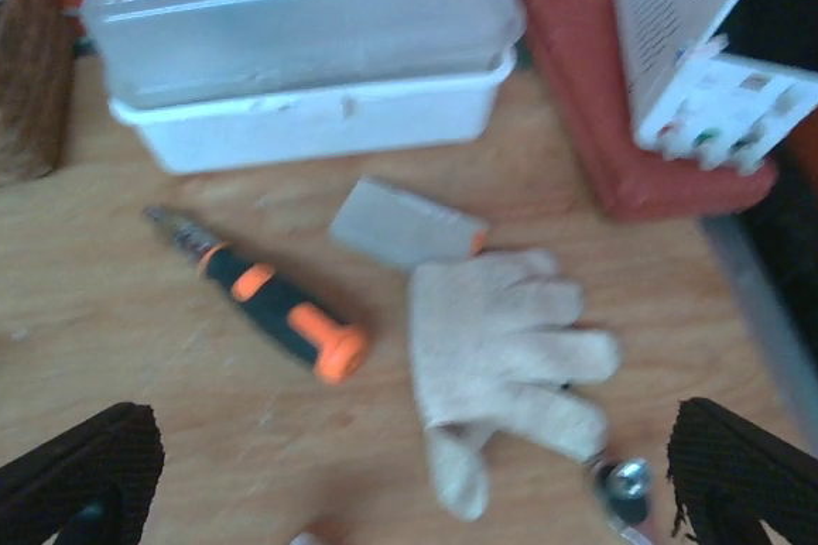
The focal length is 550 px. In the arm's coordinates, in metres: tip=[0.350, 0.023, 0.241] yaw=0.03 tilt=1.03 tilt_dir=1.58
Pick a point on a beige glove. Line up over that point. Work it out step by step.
Beige glove: pixel (493, 352)
Going straight down, the gripper lands at: (404, 531)
Gap right in the picture ≈ 0.052 m
Gap up in the picture ≈ 0.092 m
Picture right, in the arm's axes = (cos(yaw), sin(yaw)) = (cos(0.03), sin(0.03)) = (1.000, 0.030)
Picture up, in the arm's axes = (-sin(yaw), cos(yaw)) = (-0.030, 1.000)
Move = gap right × picture right + gap up × picture up = 0.052 × (1.000, 0.030) + 0.092 × (-0.030, 1.000) = (0.049, 0.094) m
Goal = tip + move = (0.350, 0.023) + (0.049, 0.094) = (0.399, 0.117) m
Length of the move = √(0.049² + 0.094²) = 0.106 m
Already lined up (within 0.02 m)? 0.106 ≥ 0.02, so no
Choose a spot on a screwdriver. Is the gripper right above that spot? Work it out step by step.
Screwdriver: pixel (331, 345)
Going straight down, the gripper lands at: (404, 531)
Gap right in the picture ≈ -0.041 m
Gap up in the picture ≈ 0.089 m
Picture right, in the arm's axes = (cos(yaw), sin(yaw)) = (cos(0.03), sin(0.03)) = (1.000, 0.030)
Picture up, in the arm's axes = (-sin(yaw), cos(yaw)) = (-0.030, 1.000)
Move = gap right × picture right + gap up × picture up = -0.041 × (1.000, 0.030) + 0.089 × (-0.030, 1.000) = (-0.044, 0.088) m
Goal = tip + move = (0.350, 0.023) + (-0.044, 0.088) = (0.306, 0.111) m
Length of the move = √((-0.044)² + 0.088²) = 0.098 m
Lined up (within 0.02 m)? 0.098 ≥ 0.02, so no
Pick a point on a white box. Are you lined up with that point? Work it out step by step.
White box: pixel (444, 109)
Going straight down, the gripper lands at: (404, 531)
Gap right in the picture ≈ 0.025 m
Gap up in the picture ≈ 0.262 m
Picture right, in the arm's axes = (cos(yaw), sin(yaw)) = (cos(0.03), sin(0.03)) = (1.000, 0.030)
Picture up, in the arm's axes = (-sin(yaw), cos(yaw)) = (-0.030, 1.000)
Move = gap right × picture right + gap up × picture up = 0.025 × (1.000, 0.030) + 0.262 × (-0.030, 1.000) = (0.017, 0.263) m
Goal = tip + move = (0.350, 0.023) + (0.017, 0.263) = (0.367, 0.286) m
Length of the move = √(0.017² + 0.263²) = 0.264 m
Lined up (within 0.02 m)? 0.264 ≥ 0.02, so no
